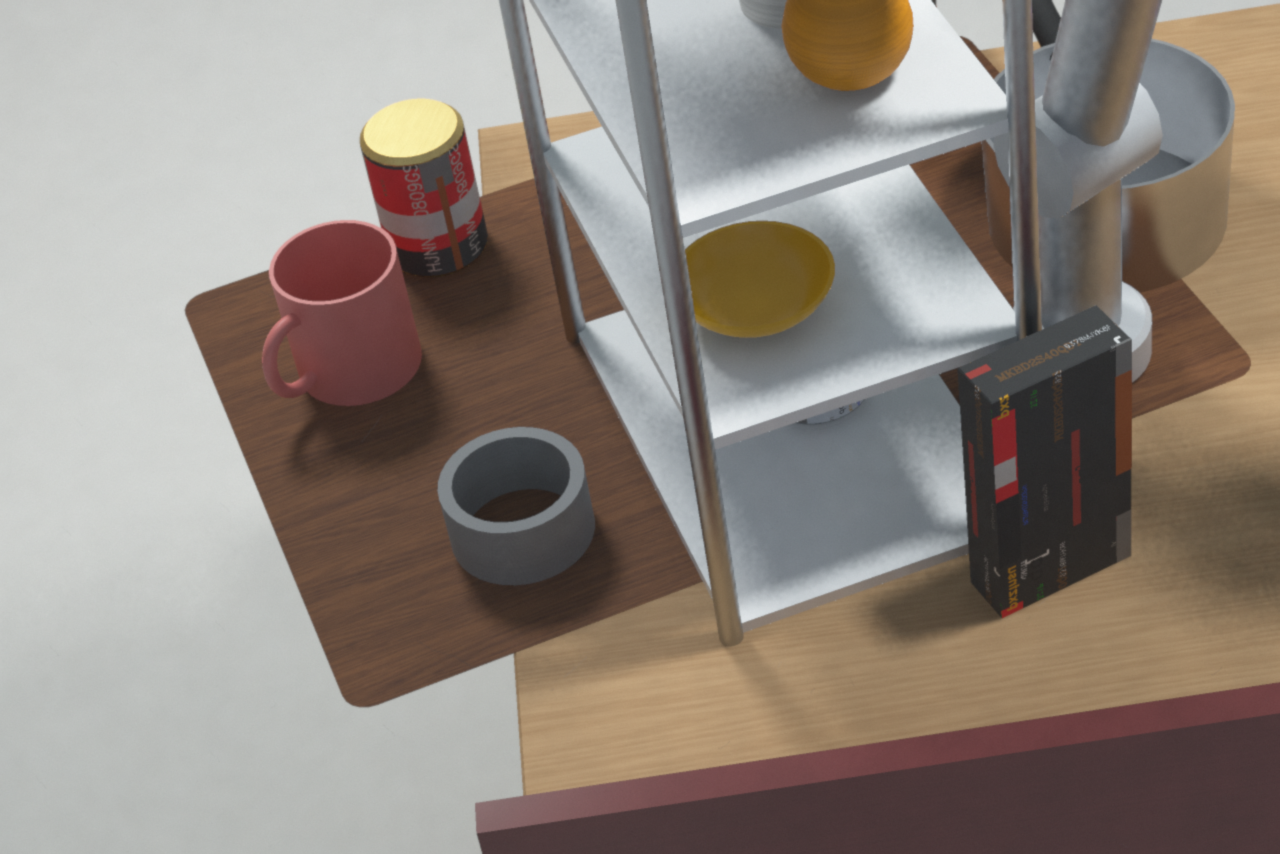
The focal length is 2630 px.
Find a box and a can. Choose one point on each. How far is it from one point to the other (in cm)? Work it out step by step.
Box: at (1048, 459), depth ≈ 151.8 cm
Can: at (425, 186), depth ≈ 182.8 cm
Gap across the image ≈ 42.7 cm
Depth gap = 182.8 - 151.8 = 31.0 cm
Total distance = √(gap across the image² + depth gap²) = √(42.7² + 31.0²) = 52.8 cm
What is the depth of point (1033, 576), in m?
1.578
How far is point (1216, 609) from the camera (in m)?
1.574
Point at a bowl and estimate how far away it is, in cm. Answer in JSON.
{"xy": [757, 277], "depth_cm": 158.2}
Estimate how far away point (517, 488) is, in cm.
172.1
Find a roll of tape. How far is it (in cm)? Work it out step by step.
Location: (527, 538)
Opposite edges: (498, 430), (536, 581)
Size in pixels = √((536 - 498)² + (581 - 430)²) = 156 px
True size ≈ 10.4 cm
Distance = focal length · true size / size in pixels = 2630 · 10.4 / 156 = 175.3 cm
